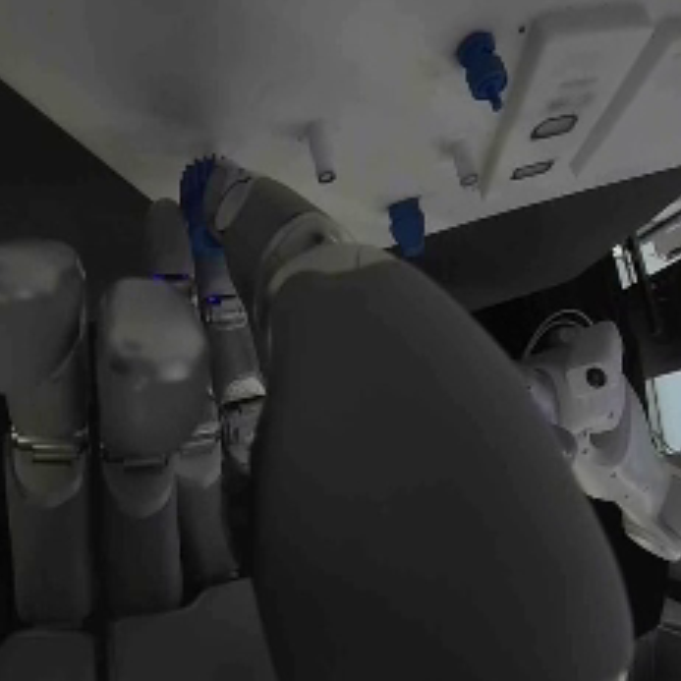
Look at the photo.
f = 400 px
[request] If you measured from the camera, would pixel (334, 137) or pixel (196, 145) be closer?
[reply] pixel (196, 145)
[request] If you measured from the camera, would pixel (328, 107) or pixel (95, 95) be closer?
[reply] pixel (95, 95)
[request] If you measured from the camera, would pixel (452, 134) or pixel (529, 311) be closer?
[reply] pixel (452, 134)
[request] Looking at this photo, what's the depth of pixel (378, 166)?
[reply] ~18.3 cm
[request] Estimate the distance that separates pixel (452, 134) and pixel (196, 145).
[reply] ~11.3 cm
